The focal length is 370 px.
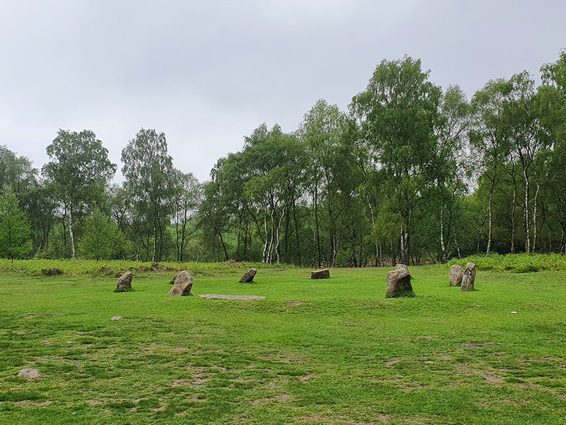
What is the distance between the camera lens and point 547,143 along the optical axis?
3411 cm

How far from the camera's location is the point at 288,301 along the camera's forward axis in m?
13.9

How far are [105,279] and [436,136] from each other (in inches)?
1232

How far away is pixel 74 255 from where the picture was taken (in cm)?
4544

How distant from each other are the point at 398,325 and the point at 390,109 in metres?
28.9

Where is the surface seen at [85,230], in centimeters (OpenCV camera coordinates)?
(-2074, 192, 3836)

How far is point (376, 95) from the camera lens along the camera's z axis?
36.9 m

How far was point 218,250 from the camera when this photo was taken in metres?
58.5

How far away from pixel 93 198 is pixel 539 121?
50080 mm

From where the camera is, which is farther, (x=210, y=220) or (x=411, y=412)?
(x=210, y=220)

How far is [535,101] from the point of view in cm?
3157

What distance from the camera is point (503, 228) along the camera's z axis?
4733 centimetres

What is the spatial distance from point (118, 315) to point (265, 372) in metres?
6.86

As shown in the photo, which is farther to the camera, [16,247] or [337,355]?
[16,247]

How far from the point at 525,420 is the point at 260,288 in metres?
14.6

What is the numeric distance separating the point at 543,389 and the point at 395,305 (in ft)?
23.7

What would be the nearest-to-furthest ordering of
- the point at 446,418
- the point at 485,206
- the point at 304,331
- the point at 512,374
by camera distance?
the point at 446,418
the point at 512,374
the point at 304,331
the point at 485,206

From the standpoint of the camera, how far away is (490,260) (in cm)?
2603

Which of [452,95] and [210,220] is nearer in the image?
[452,95]

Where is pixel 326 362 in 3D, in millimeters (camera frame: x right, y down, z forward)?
(841, 2937, 7163)

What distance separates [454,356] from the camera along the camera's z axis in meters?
7.38

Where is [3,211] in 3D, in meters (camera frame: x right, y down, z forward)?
(-22.71, -0.08, 29.58)

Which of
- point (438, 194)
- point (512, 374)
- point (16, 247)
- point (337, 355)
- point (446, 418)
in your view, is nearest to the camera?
point (446, 418)
